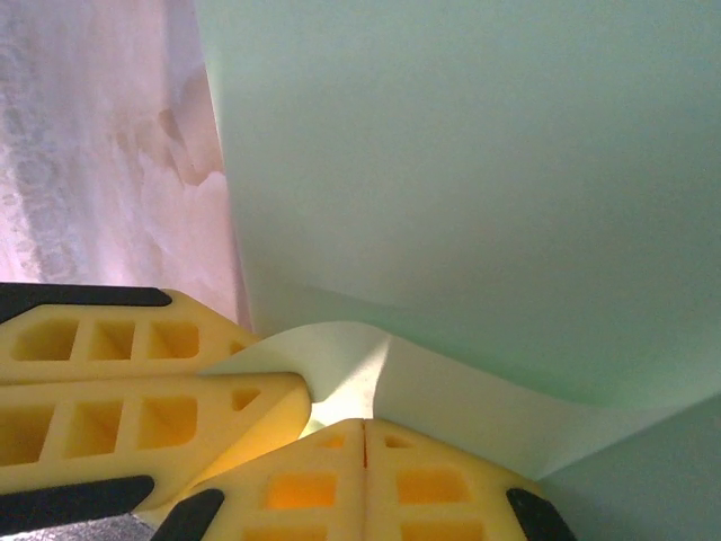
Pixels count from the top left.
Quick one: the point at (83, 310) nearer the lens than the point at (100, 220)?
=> Yes.
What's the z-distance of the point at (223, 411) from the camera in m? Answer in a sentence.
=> That's 0.085 m.
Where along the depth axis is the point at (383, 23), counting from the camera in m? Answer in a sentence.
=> Its depth is about 0.065 m.
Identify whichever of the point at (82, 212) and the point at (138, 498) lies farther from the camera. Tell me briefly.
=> the point at (82, 212)
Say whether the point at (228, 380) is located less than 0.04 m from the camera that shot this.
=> No.
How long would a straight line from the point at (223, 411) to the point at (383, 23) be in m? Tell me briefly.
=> ~0.073 m
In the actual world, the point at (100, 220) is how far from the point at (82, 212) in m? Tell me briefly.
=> approx 0.024 m
